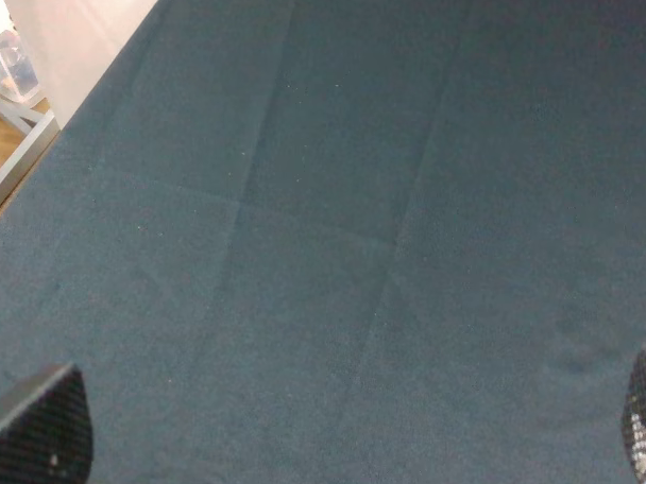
- estimated depth of pixel column 108, row 277 (millimeters): 378
- estimated depth of pixel column 251, row 308 (millimeters): 375
- estimated depth of pixel column 164, row 108 (millimeters): 445
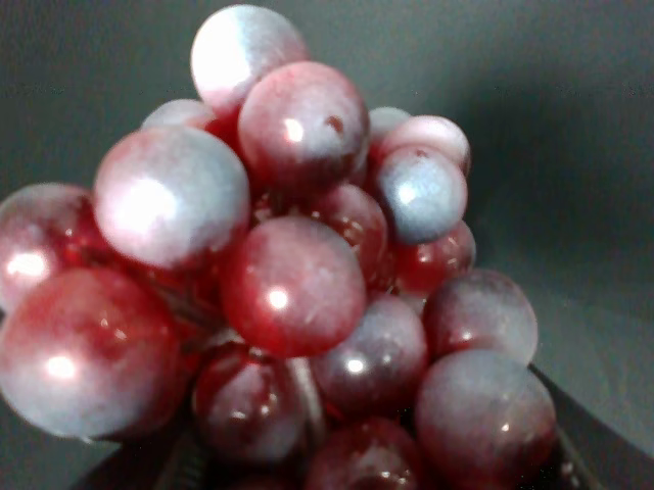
- estimated depth of pixel column 7, row 58 (millimeters): 505
- estimated depth of pixel column 351, row 445 (millimeters): 91
- estimated depth of pixel column 25, row 121 (millimeters): 488
